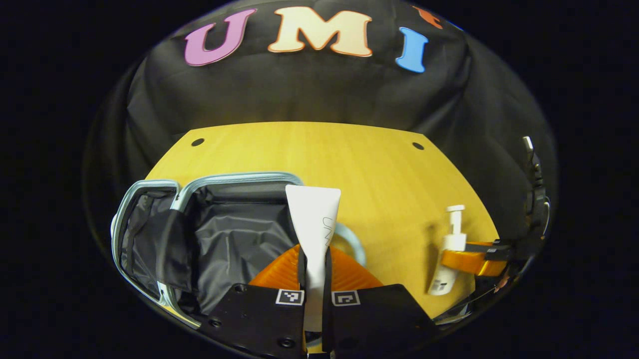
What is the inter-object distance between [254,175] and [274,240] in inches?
4.96

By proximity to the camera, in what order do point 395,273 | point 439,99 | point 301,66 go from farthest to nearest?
point 439,99
point 301,66
point 395,273

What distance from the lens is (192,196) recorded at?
0.22 m

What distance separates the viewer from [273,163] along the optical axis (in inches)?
15.94

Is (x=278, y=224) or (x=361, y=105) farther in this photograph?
(x=361, y=105)

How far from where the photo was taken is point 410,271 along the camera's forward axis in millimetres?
211

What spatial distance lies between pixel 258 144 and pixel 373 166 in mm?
358

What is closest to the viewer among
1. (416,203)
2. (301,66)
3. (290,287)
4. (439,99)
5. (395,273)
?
(290,287)

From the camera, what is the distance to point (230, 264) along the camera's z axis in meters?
0.20

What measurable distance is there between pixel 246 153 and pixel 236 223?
26.5 centimetres

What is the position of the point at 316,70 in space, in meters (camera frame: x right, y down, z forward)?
(-0.011, -0.453, 0.441)

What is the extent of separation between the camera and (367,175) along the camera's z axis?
400mm

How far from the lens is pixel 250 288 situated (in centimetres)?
6.2

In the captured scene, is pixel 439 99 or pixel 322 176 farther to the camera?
pixel 439 99

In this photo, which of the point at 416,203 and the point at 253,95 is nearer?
the point at 416,203

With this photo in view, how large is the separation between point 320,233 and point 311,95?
588 millimetres

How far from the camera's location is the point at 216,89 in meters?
0.43

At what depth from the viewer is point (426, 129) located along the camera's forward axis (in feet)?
2.18

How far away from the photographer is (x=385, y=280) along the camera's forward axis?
7.96 inches

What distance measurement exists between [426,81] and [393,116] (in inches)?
11.08

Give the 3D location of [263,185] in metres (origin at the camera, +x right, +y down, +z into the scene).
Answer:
(-0.095, 0.007, 0.262)

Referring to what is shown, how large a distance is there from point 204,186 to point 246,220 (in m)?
0.11

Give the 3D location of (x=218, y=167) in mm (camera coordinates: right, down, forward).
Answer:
(-274, -44, 371)
